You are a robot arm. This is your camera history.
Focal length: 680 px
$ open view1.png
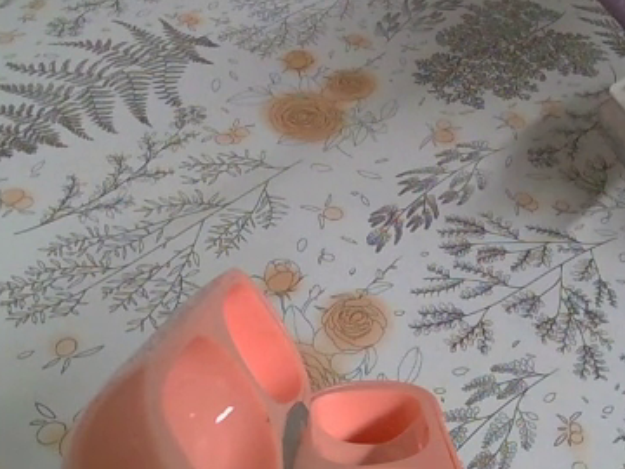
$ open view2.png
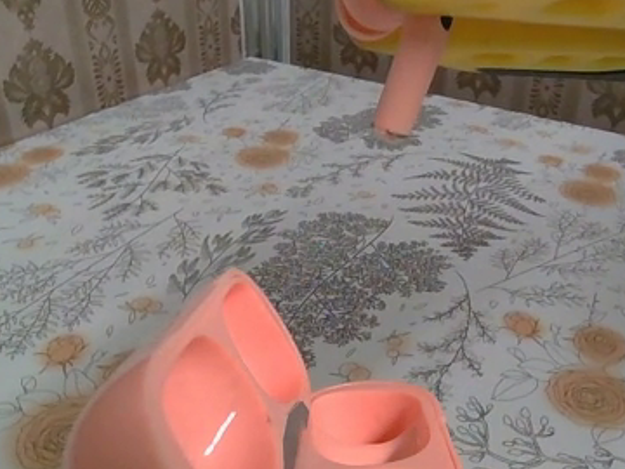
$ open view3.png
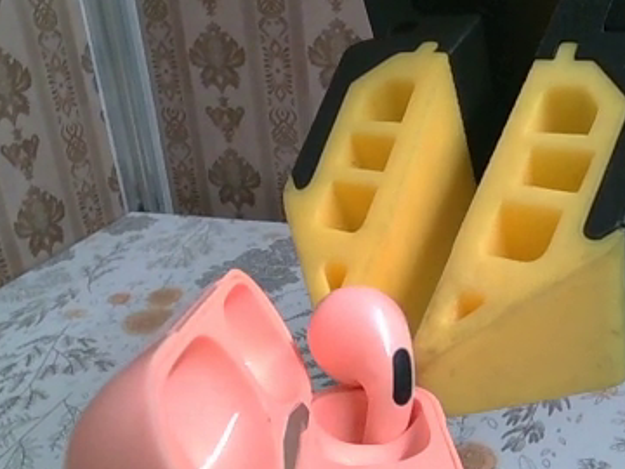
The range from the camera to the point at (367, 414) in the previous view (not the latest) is 3.8 in.
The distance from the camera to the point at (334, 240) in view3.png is 4.9 in.
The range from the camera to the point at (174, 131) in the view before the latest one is 22.0 in.
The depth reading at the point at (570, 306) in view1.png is 11.5 in.
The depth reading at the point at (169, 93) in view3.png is 31.1 in.
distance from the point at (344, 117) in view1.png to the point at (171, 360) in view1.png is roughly 12.9 in
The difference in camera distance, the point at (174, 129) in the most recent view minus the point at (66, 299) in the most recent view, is 8.5 in.
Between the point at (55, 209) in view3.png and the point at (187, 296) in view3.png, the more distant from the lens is the point at (55, 209) in view3.png.
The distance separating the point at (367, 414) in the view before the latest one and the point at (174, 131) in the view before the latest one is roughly 19.3 in.
